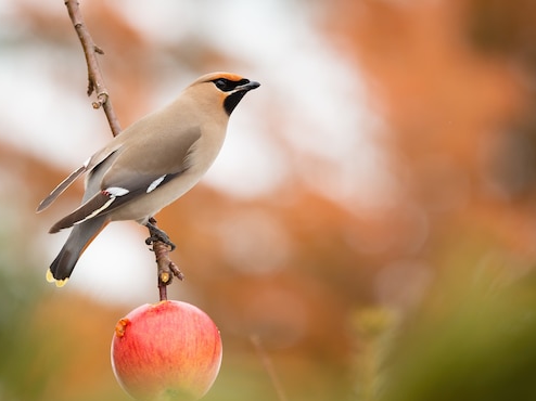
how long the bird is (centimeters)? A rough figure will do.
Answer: Around 18cm.
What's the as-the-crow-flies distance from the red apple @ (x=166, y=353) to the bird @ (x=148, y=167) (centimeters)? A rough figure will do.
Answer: Around 14cm.
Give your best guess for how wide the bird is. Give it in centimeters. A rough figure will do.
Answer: Around 6cm.
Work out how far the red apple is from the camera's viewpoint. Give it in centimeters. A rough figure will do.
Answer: Around 86cm.
